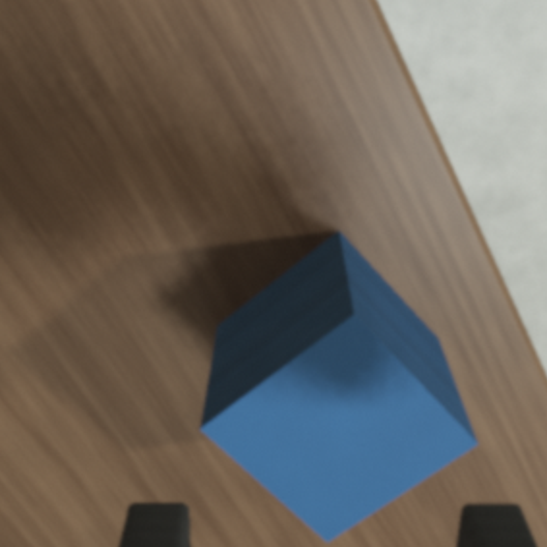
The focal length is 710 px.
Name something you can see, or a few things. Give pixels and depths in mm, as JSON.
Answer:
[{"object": "block", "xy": [333, 391], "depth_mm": 165}]

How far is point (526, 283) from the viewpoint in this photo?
1208 millimetres

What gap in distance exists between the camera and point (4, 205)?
19.6 cm

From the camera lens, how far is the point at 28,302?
0.209 m

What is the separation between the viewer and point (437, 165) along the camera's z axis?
0.189m

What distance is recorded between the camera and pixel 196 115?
18.3cm
